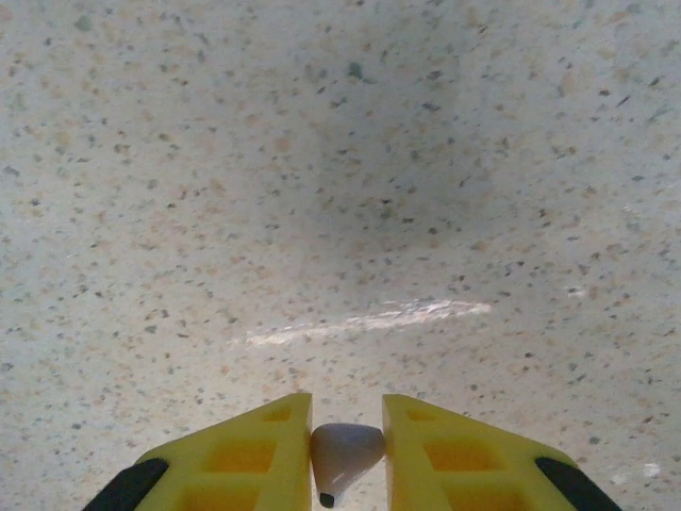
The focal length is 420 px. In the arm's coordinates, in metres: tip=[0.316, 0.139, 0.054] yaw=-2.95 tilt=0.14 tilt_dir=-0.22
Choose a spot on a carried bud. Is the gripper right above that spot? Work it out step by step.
Carried bud: pixel (343, 452)
Spot straight below the gripper: (348, 414)
Offset right in the image ≈ -0.001 m
Offset up in the image ≈ -0.005 m
Image right, in the arm's axes = (cos(yaw), sin(yaw)) = (cos(-2.95), sin(-2.95)) = (-0.982, -0.190)
Image up, in the arm's axes = (-sin(yaw), cos(yaw)) = (0.190, -0.982)
Move = offset right × image right + offset up × image up = -0.001 × (-0.982, -0.190) + (-0.005) × (0.190, -0.982) = (0.000, 0.005) m
Target = tip + move = (0.316, 0.139) + (0.000, 0.005) = (0.316, 0.144) m
Length of the move = √(0.000² + 0.005²) = 0.005 m
Lined up (within 0.02 m)? 0.005 < 0.02, so yes
